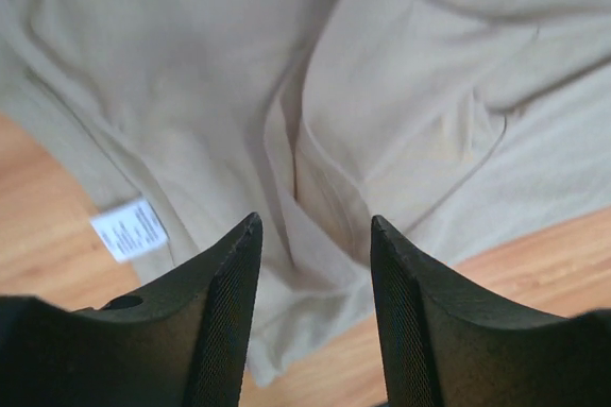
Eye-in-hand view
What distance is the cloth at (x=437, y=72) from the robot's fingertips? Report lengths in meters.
0.110 m
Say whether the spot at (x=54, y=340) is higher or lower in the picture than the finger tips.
lower
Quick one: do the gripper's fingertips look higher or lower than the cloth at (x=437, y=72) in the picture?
lower
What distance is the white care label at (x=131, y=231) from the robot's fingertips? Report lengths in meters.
0.127 m
